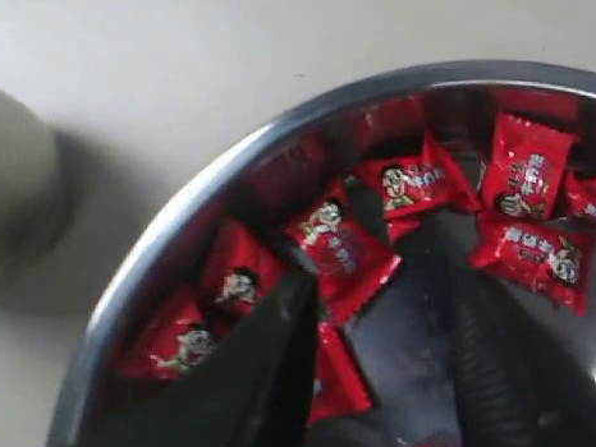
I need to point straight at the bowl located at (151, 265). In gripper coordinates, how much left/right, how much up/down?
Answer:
Left 6.6 centimetres; down 2.0 centimetres.
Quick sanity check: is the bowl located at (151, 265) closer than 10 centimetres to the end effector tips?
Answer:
Yes.
